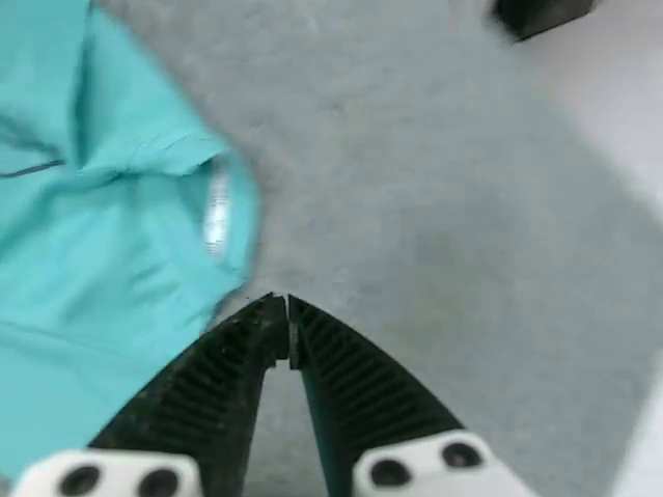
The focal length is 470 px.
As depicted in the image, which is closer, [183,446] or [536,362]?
[183,446]

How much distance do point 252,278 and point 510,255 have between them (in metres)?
0.214

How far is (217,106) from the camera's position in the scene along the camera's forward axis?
29.2cm

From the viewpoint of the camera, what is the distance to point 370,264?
338mm

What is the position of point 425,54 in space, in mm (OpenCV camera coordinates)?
(69, -143, 346)

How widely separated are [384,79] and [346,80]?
3.0 centimetres

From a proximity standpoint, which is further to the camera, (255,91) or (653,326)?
(653,326)

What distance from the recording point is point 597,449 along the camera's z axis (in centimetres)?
43.6

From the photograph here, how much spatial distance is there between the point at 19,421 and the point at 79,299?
7.4 cm

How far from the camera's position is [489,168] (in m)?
0.374

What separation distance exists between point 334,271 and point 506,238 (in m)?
0.153

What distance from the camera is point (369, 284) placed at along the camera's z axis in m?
0.339

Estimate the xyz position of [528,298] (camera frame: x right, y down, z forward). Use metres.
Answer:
(0.164, 0.041, 0.395)

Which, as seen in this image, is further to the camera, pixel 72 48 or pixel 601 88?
pixel 601 88

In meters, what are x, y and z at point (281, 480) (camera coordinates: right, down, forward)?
(-0.034, 0.157, 0.321)

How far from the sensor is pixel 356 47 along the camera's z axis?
1.070 ft

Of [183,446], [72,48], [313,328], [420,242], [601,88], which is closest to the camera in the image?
[183,446]

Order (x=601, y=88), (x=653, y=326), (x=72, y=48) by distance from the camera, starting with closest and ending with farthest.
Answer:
(x=72, y=48)
(x=653, y=326)
(x=601, y=88)

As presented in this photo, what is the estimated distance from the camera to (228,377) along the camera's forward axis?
0.099 metres

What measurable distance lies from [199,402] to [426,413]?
4.4cm

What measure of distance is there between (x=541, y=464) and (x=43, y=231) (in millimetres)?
420

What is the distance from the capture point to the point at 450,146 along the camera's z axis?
1.180ft

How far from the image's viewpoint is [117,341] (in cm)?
27.5
